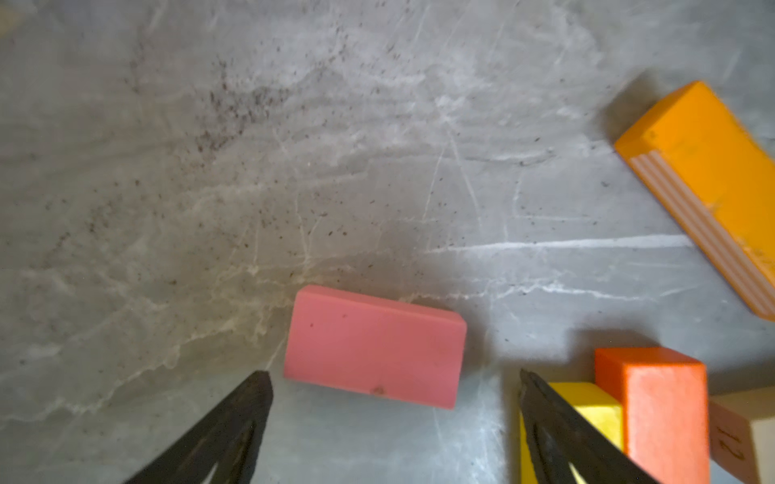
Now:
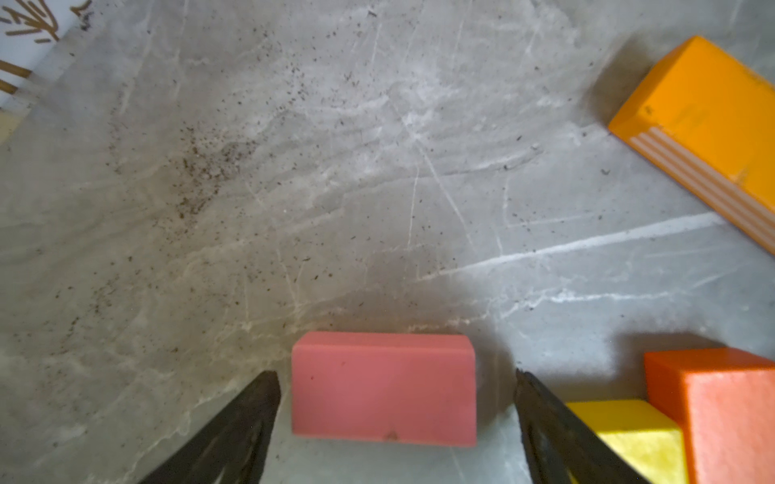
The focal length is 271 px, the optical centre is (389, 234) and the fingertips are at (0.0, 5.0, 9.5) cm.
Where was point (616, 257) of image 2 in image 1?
[603, 260]
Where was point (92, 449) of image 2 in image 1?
[65, 371]
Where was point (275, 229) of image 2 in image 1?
[296, 180]
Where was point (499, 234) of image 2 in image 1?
[507, 223]
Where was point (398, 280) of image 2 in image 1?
[409, 249]
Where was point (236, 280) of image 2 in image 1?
[249, 222]
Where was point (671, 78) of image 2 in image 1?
[674, 112]
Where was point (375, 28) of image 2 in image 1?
[423, 8]
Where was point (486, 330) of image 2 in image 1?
[481, 307]
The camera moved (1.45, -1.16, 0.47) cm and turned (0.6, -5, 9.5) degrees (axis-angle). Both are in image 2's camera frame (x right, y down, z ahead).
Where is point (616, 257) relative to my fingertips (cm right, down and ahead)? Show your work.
Same point in image 1: (603, 260)
Lens distortion: small
Corrected for the turn = (603, 260) rotated by (-0.6, 5, -9.5) degrees = (646, 224)
Shift in y = 224 - 257 = -33 px
Pixels from centre = 224 - 234 = -10 px
Depth = (focal length * move down - pixels from centre * move ahead) / shift = (271 * (-1.16) - (-10) * 0.47) / (-33) = (-314.36 - (-4.7)) / (-33) = -309.66 / (-33) = 9.4 cm
Right of the camera = (x - centre x) * depth / focal length = (616 - 389) * 9.4 / 271 = 7.9 cm
Down from the camera = (y - centre y) * depth / focal length = (257 - 234) * 9.4 / 271 = 0.8 cm
From the fingertips = (right, down, depth) - fingertips = (7.9, 0.8, 9.4) - (0.0, 5.0, 9.5) = (7.9, -4.2, -0.1) cm
Between the fingers? no
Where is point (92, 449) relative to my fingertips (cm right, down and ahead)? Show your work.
Same point in image 1: (65, 371)
Lens distortion: small
Corrected for the turn = (65, 371) rotated by (-0.6, 5, -9.5) degrees = (139, 408)
Shift in x = 139 - 92 = 47 px
Pixels from centre = 139 - 389 = -250 px
Depth = (focal length * move right - pixels from centre * move ahead) / shift = (271 * 1.45 - (-250) * 0.47) / 47 = (392.95 - (-117.5)) / 47 = 510.45 / 47 = 10.9 cm
Right of the camera: about -12.0 cm
Down from the camera: about 8.1 cm
From the fingertips = (right, down, depth) - fingertips = (-12.0, 8.1, 10.9) - (0.0, 5.0, 9.5) = (-12.0, 3.1, 1.4) cm
Between the fingers? no
